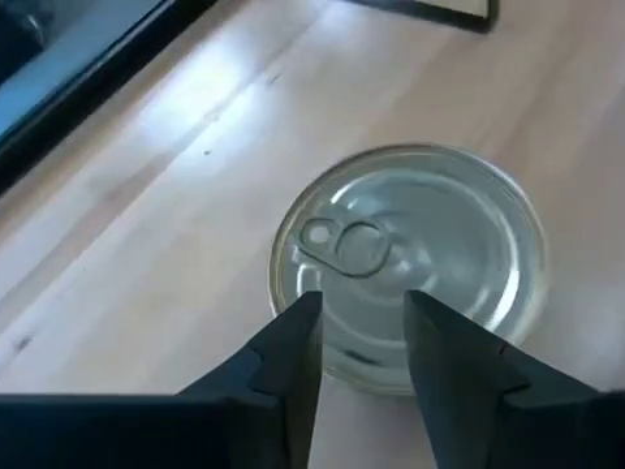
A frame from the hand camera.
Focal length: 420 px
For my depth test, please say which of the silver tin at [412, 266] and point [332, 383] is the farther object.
I think point [332, 383].
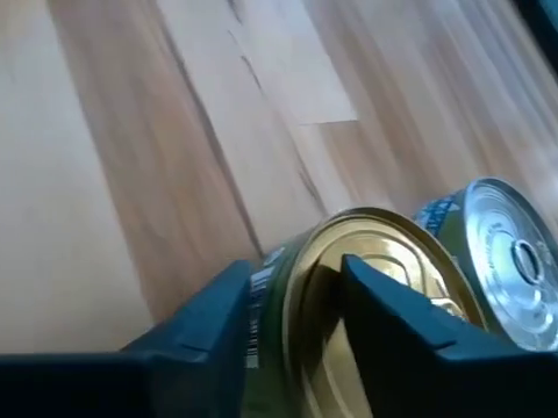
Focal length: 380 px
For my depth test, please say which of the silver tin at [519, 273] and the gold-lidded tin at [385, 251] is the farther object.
I think the silver tin.
